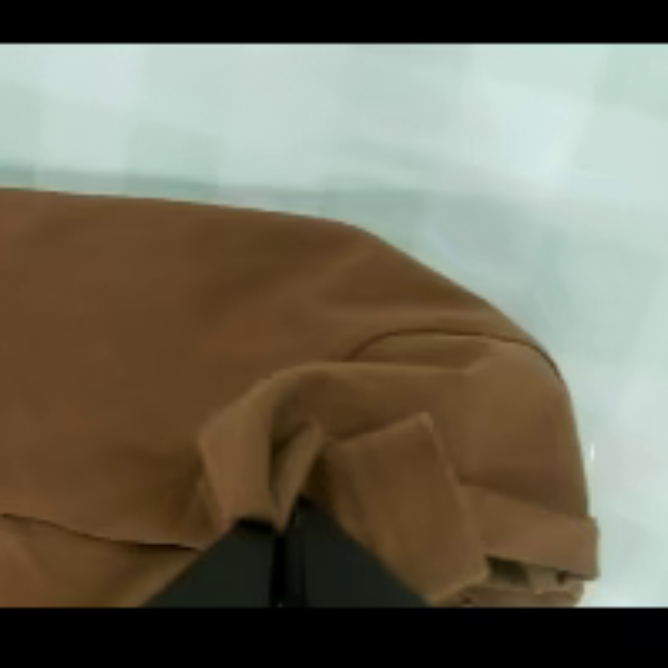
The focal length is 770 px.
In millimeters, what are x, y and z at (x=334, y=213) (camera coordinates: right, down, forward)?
(0, -44, 282)

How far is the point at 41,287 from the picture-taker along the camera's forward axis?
262mm

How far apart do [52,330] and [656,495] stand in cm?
22.3

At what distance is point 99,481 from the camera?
0.256 meters

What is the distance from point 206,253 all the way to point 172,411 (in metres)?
0.055

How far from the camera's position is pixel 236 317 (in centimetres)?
25.5

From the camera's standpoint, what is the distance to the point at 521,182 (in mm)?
268

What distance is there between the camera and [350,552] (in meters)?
0.155

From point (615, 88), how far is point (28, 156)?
21.1cm

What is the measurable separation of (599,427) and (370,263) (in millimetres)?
105

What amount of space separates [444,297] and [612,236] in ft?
0.203

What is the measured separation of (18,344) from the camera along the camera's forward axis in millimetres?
261

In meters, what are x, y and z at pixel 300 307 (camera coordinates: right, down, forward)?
(-0.011, -0.009, 0.252)

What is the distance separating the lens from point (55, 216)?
0.872 ft

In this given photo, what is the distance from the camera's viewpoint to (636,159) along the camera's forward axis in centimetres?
25.7

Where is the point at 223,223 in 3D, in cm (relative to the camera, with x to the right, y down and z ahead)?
(-3.8, -3.8, 26.1)

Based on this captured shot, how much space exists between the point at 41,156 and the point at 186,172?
0.194 feet

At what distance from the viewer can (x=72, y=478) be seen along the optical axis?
10.09 inches
